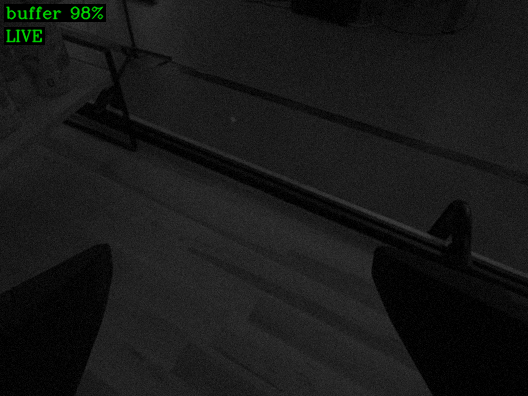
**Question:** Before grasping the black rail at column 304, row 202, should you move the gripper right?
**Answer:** Yes.

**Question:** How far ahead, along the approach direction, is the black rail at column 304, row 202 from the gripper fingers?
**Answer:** 380 mm.

